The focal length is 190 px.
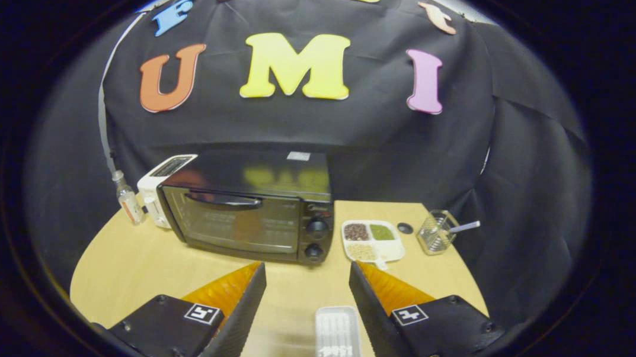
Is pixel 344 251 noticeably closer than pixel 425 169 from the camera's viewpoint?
Yes

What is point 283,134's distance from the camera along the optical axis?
61.3 centimetres

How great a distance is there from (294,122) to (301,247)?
0.451 metres

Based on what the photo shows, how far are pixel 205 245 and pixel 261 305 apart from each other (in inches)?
7.93

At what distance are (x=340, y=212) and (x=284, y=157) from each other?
25.9cm

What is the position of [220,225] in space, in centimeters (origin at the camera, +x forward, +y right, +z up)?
(31.9, -18.6, -10.1)

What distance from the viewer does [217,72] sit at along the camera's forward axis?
19.31 inches

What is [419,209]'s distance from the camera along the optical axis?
60.3 centimetres

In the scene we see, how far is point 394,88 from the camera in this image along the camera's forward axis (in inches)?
21.74

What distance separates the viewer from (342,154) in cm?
65.4

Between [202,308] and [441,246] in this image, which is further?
[441,246]

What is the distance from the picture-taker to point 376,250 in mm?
411

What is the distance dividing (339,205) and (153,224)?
60.9 centimetres

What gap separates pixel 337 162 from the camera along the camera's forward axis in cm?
66.4

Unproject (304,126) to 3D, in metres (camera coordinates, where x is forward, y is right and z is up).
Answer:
(0.611, -0.044, 0.196)

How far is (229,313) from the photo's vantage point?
0.211 ft

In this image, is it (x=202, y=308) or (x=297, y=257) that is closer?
(x=202, y=308)

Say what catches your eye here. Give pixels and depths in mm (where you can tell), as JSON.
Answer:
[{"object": "dark handle", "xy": [221, 199], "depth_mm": 277}, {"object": "round wooden table", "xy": [121, 272]}, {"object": "white plate", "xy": [395, 251], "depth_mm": 408}, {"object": "clear cup", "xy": [435, 232]}, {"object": "white toaster", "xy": [150, 187], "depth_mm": 327}, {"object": "small bottle", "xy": [127, 203]}]
